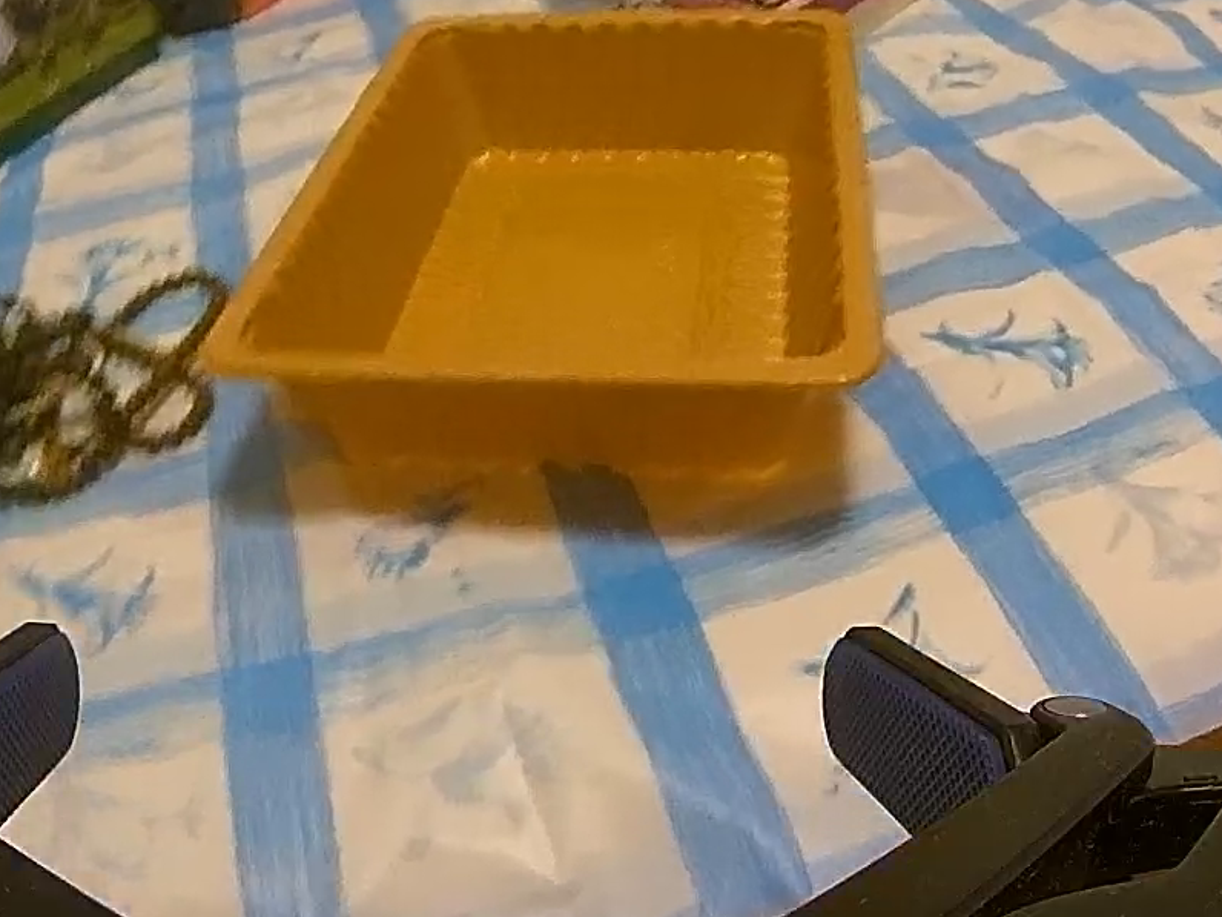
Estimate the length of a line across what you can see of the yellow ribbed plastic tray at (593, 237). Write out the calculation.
Real span ~ 21.0 cm
Opposite edges: (273, 233), (869, 246)
Span in pixels = sqrt((869 - 273)**2 + (246 - 233)**2) = 596 px
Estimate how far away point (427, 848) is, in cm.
28.4
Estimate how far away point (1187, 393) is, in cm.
35.9
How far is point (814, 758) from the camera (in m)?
0.29
